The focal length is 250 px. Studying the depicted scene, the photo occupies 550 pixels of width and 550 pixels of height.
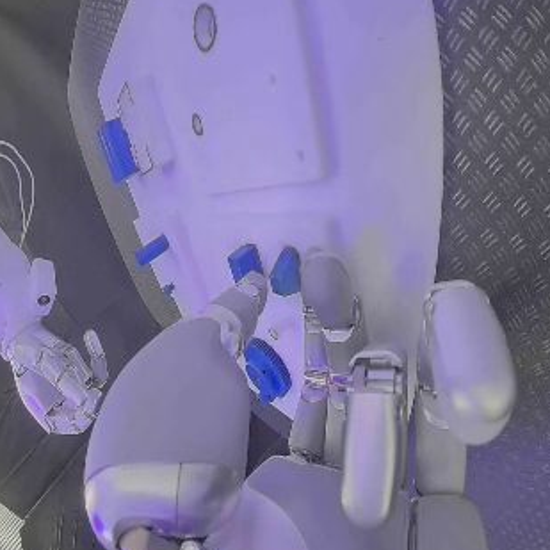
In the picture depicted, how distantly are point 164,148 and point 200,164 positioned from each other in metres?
0.052

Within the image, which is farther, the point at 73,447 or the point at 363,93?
the point at 73,447

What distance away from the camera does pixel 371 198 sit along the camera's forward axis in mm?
104

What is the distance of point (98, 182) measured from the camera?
1.633 ft

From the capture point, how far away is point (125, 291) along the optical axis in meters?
1.077

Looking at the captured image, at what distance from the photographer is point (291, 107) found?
105mm

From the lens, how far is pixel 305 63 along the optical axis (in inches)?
3.64

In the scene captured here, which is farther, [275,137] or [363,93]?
[275,137]

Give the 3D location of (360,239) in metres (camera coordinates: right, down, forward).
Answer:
(0.042, -0.015, 0.116)

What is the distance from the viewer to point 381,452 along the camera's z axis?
0.175 feet

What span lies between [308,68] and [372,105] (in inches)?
1.20

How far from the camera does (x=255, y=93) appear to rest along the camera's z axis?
4.48 inches

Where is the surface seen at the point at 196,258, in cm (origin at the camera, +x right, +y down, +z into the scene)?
(-8.2, -1.5, 24.8)

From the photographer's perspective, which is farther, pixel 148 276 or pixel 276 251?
pixel 148 276

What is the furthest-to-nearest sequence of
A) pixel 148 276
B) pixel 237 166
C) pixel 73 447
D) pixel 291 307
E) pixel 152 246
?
pixel 73 447
pixel 148 276
pixel 152 246
pixel 291 307
pixel 237 166

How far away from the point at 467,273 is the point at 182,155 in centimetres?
20.4

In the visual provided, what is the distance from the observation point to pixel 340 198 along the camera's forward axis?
114mm

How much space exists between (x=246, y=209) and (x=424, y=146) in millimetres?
111

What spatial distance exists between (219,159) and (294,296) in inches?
3.56

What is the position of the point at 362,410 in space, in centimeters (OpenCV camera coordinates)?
(2.4, 2.9, 5.9)

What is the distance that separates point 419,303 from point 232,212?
13.0cm

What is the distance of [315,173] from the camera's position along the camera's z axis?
111 millimetres

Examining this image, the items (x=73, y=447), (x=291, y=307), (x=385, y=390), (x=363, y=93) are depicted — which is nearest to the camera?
(x=385, y=390)
